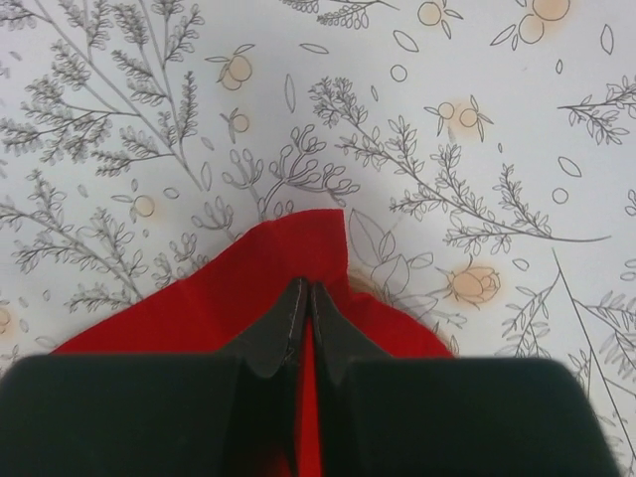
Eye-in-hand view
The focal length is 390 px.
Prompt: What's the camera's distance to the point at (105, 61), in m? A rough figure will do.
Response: about 0.15 meters

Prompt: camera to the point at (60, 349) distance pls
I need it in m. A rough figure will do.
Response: about 0.18 meters

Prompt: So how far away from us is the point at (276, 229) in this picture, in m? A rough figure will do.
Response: about 0.16 meters

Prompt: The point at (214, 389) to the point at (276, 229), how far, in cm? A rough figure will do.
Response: about 13 centimeters

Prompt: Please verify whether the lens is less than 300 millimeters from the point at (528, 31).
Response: yes

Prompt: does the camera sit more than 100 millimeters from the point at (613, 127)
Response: yes

